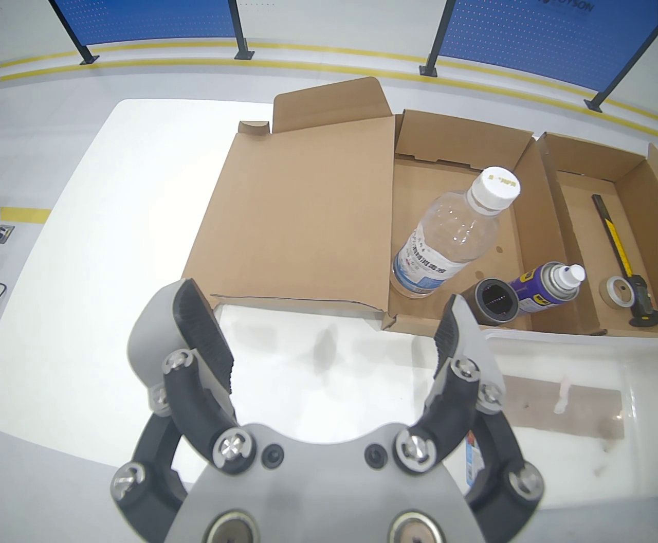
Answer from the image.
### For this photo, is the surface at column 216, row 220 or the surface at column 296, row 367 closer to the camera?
surface at column 296, row 367

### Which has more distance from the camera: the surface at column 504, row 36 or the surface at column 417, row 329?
surface at column 504, row 36

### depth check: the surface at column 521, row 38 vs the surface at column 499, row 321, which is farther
surface at column 521, row 38

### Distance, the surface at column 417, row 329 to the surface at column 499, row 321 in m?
0.082

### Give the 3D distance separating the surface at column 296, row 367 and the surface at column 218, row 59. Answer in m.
2.531

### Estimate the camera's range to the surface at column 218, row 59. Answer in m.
1.830

